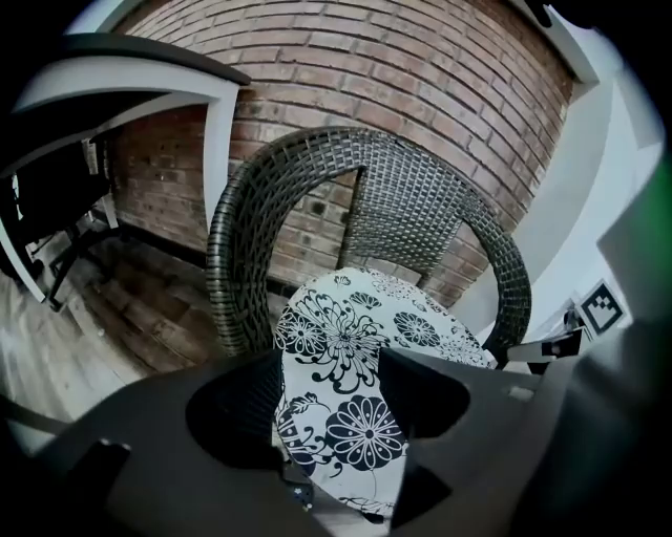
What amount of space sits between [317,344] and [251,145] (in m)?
0.54

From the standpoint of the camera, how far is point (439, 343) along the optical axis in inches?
10.57

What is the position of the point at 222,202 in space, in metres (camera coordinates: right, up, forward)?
(-0.085, 0.050, 0.099)

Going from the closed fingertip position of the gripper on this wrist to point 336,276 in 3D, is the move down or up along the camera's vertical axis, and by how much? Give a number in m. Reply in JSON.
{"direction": "up", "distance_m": 0.041}

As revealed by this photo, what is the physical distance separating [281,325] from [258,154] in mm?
191

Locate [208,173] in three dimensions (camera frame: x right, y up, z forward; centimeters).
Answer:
(-35.9, 27.2, 33.7)

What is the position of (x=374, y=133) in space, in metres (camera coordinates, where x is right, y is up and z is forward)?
(0.072, 0.252, 0.237)

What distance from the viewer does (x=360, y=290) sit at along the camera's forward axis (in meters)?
0.31

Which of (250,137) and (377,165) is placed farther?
(250,137)

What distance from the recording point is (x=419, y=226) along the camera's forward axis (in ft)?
1.09

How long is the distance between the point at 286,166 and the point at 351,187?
1.004 feet

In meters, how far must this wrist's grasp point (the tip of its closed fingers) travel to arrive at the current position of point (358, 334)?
0.13

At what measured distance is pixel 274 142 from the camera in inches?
5.49

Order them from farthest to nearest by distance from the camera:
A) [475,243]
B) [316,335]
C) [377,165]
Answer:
[475,243]
[377,165]
[316,335]

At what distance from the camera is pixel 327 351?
0.600ft

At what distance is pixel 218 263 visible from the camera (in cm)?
9.5

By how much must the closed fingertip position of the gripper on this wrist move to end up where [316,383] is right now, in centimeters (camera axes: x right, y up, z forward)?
(-2.8, -6.5, 3.3)

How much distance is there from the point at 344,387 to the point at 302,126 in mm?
547

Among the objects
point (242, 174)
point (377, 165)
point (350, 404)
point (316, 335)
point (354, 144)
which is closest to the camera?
point (242, 174)

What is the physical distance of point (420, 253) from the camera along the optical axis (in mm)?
358

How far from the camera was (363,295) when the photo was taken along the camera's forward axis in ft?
0.99

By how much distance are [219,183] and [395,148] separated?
47.9cm

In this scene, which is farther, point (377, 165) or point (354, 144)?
point (377, 165)

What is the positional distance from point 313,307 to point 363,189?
22.8cm

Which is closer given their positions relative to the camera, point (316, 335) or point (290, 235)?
point (316, 335)

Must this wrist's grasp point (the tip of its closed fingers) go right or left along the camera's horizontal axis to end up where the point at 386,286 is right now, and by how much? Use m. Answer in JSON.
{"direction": "right", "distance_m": 0.111}

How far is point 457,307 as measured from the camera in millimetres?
615
